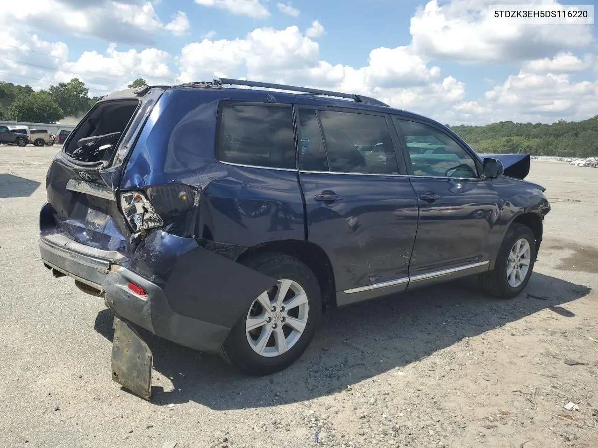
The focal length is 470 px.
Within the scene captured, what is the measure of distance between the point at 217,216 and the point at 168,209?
0.29m

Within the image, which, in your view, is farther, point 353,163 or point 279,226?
point 353,163

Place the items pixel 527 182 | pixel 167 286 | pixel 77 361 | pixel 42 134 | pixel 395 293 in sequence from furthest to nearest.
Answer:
pixel 42 134, pixel 527 182, pixel 395 293, pixel 77 361, pixel 167 286

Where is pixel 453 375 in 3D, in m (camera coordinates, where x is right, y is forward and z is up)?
(1.13, 3.40, -1.11)

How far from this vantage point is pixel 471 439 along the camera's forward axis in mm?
2678

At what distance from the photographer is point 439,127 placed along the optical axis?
4.56 metres

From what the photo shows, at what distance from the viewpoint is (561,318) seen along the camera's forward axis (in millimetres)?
4660

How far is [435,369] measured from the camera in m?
3.48

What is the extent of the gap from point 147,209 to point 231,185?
0.52 m

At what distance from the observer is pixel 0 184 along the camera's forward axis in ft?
42.2

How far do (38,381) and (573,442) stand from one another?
10.9 ft

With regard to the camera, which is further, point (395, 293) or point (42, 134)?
point (42, 134)

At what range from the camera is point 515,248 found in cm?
514

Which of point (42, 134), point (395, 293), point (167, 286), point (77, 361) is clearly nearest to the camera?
point (167, 286)

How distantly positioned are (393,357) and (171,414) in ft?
5.72

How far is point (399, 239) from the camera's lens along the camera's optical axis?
3.83m

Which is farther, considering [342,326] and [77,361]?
[342,326]

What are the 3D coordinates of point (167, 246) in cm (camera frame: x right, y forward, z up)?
(-76, 270, -13)

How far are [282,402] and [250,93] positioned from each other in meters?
2.10

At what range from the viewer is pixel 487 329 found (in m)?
4.32

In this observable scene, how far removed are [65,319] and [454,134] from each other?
4.03 m

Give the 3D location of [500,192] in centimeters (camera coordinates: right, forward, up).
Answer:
(209, 482, 33)

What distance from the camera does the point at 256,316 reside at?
316 centimetres
